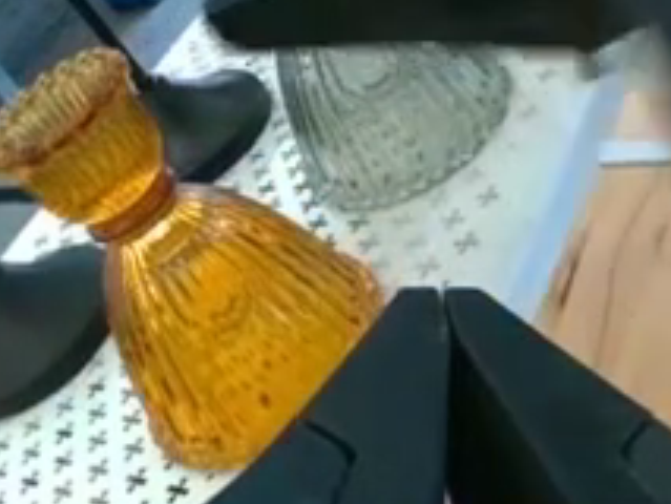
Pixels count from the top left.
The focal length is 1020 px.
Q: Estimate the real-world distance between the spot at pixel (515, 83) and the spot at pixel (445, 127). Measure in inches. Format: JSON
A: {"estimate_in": 1.3}
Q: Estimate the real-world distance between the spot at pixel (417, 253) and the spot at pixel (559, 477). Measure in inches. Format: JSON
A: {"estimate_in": 8.3}
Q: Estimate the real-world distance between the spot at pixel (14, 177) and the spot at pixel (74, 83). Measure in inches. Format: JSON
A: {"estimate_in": 1.0}
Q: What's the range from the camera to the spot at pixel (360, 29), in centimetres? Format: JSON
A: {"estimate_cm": 20.2}
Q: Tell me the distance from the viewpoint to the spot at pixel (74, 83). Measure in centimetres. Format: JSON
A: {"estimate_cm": 23.1}
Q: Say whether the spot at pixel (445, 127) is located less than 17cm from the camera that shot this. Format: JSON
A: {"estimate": false}
